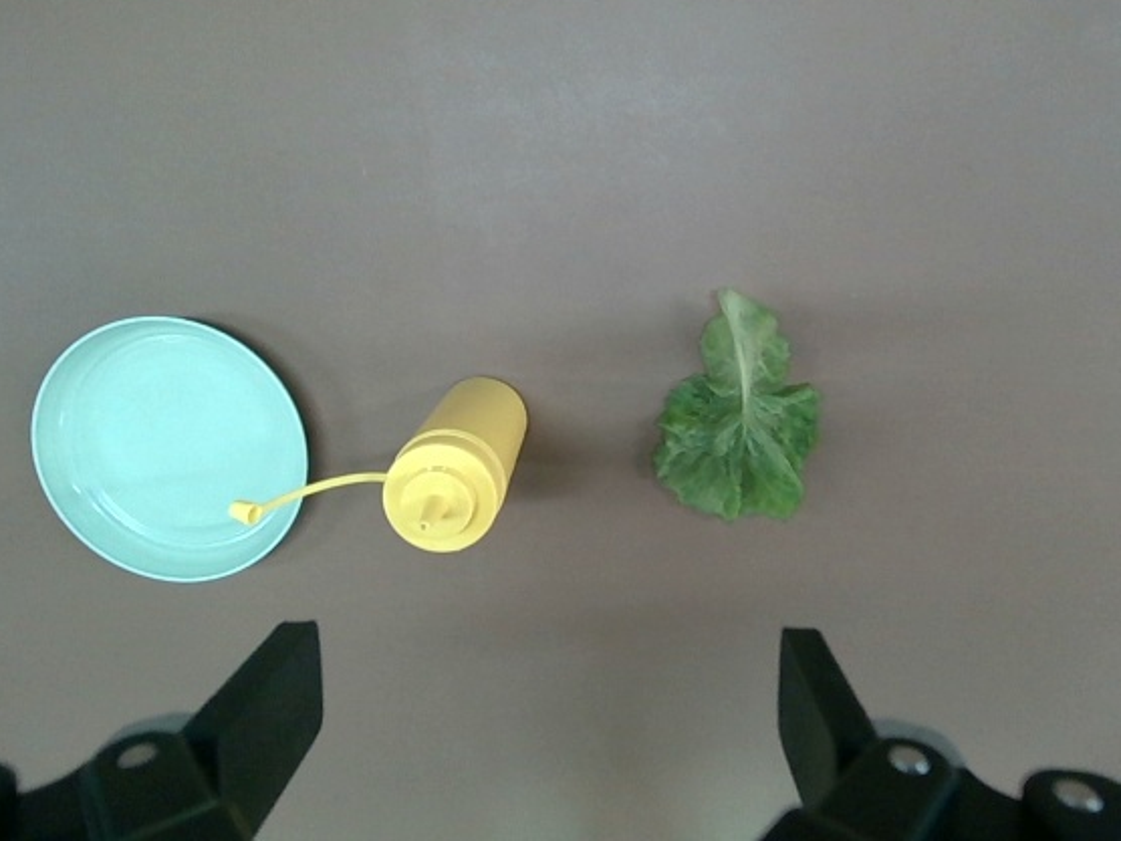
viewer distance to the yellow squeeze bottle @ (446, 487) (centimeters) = 40.1
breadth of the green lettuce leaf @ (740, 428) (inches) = 4.3
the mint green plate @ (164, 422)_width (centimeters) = 20.1
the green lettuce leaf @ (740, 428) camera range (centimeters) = 55.4
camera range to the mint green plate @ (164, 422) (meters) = 0.572
